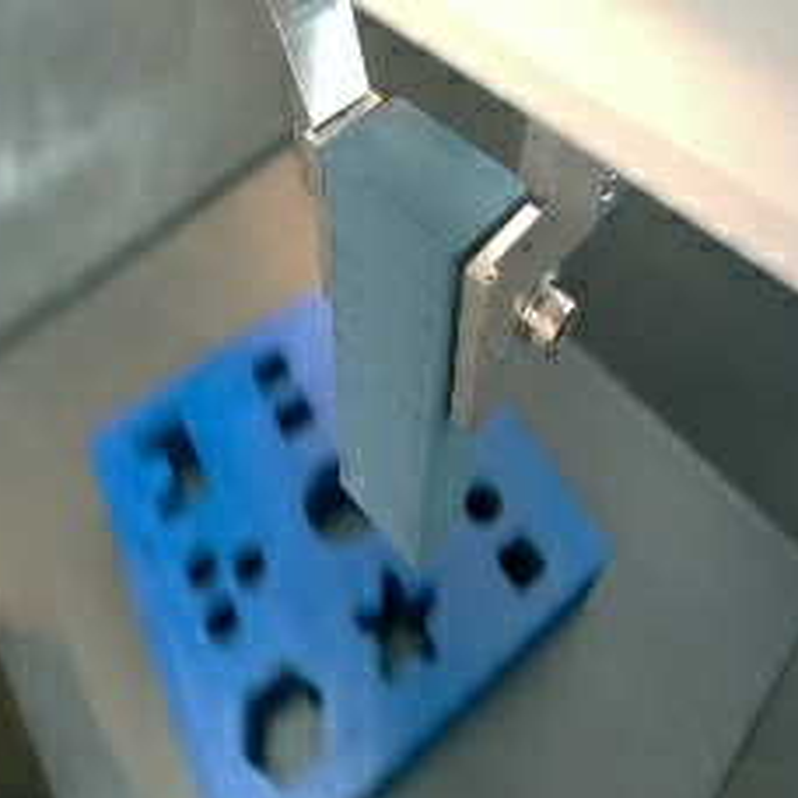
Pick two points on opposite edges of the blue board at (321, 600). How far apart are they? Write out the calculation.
Actual size ≈ 23.7 cm
Edge pixels: (140, 404), (439, 728)
Size in pixels = sqrt((439 - 140)^2 + (728 - 404)^2) = 441 px
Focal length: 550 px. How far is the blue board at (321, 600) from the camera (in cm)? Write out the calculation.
Distance from the camera = focal length * actual size / size in pixels = 550 * 23.7 / 441 = 29.6 cm
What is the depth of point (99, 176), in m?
0.471
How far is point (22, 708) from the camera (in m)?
0.324
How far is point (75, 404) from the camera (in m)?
0.416
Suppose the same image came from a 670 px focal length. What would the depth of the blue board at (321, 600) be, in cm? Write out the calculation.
Distance from the camera = focal length * actual size / size in pixels = 670 * 23.7 / 441 = 36.0 cm
